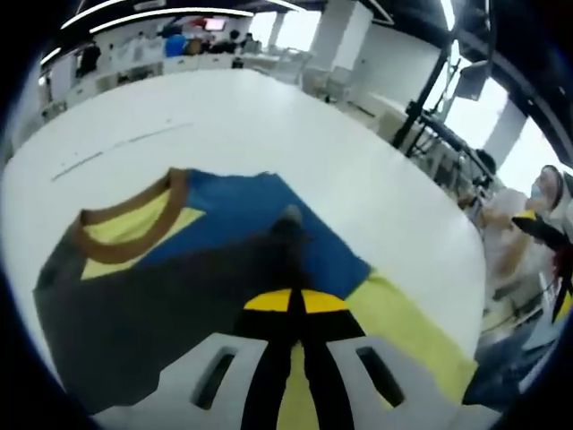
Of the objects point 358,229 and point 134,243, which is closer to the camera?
point 134,243

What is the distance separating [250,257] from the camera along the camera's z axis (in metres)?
0.141

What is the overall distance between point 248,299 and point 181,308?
0.051 metres

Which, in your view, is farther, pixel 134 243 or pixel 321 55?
pixel 321 55

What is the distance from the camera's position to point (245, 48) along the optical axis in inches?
100.38

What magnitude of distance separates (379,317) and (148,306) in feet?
0.612

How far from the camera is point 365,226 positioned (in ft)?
0.692

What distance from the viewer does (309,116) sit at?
414 mm

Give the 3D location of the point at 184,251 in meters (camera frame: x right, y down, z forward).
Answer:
(-0.087, 0.033, 0.129)

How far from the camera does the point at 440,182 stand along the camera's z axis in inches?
61.95

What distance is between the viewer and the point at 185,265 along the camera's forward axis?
122 mm

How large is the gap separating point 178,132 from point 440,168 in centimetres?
213.8

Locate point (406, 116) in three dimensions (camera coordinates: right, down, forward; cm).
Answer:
(102.2, -85.7, 137.9)

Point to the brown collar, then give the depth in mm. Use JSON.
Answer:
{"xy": [153, 241], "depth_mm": 125}

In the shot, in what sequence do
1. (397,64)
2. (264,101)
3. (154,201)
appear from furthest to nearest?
(397,64) → (264,101) → (154,201)

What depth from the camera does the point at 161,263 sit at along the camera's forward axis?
4.55 inches

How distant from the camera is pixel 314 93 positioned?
2.992 metres

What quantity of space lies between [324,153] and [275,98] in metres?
0.273
